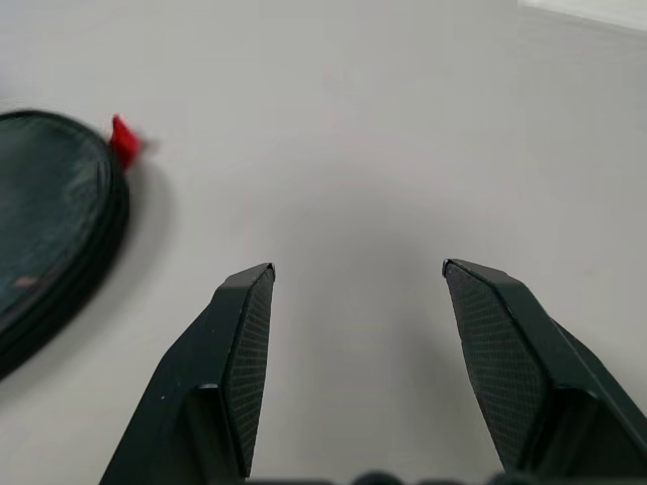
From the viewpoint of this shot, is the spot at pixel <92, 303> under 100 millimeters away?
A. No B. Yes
A
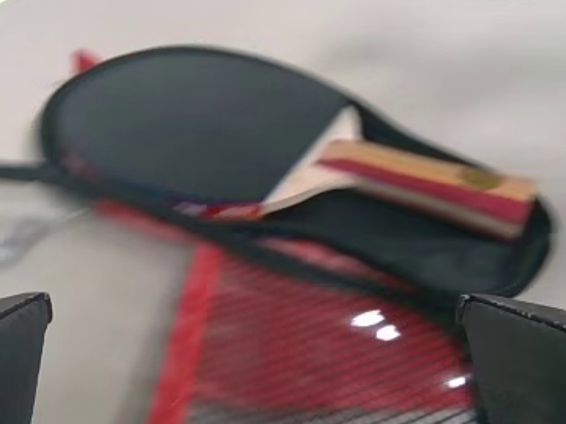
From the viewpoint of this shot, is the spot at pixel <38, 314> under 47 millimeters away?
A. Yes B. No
B
